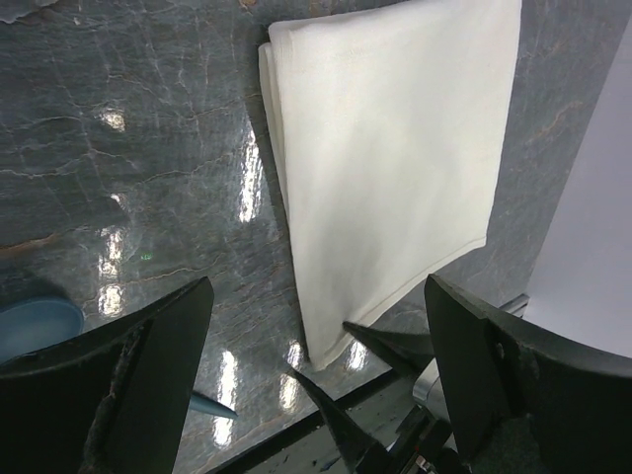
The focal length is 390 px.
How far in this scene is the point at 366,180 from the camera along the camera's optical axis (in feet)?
0.87

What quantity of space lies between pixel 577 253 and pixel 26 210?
80.3 centimetres

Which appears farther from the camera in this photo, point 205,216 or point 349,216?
point 349,216

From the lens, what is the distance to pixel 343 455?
8.48 inches

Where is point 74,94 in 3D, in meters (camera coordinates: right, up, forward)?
(-0.091, 0.053, 0.140)

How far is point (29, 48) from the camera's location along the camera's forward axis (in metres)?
0.13

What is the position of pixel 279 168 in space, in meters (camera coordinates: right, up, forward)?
(-0.024, 0.040, 0.219)

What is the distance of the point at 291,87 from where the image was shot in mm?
189

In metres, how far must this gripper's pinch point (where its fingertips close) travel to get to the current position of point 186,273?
0.09

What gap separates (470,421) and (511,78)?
0.32 m

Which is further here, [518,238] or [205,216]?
[518,238]

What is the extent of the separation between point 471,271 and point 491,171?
160 mm

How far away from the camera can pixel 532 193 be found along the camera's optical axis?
557 mm

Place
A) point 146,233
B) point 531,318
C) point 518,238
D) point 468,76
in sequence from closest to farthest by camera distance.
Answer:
point 146,233 < point 468,76 < point 518,238 < point 531,318

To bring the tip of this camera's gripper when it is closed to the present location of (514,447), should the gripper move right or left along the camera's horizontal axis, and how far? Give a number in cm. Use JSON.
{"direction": "right", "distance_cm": 4.2}

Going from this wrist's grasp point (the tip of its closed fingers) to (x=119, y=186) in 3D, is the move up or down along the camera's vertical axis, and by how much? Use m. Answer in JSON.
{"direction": "up", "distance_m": 0.041}

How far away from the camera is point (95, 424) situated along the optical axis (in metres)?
0.07

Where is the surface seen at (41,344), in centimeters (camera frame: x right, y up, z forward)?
(-11.2, -4.2, 15.3)

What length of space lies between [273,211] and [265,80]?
7.2 cm

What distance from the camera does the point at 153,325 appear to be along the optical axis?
0.10 meters

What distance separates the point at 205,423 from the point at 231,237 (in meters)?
0.13

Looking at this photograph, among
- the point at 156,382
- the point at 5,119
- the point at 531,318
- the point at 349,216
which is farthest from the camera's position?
the point at 531,318

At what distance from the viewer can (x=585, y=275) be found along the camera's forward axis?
698 millimetres

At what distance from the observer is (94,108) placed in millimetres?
146

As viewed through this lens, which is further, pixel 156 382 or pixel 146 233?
pixel 146 233

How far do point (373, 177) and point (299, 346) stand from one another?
0.448 ft

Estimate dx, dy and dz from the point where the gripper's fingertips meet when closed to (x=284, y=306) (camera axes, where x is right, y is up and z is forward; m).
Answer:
(-0.023, -0.028, 0.115)
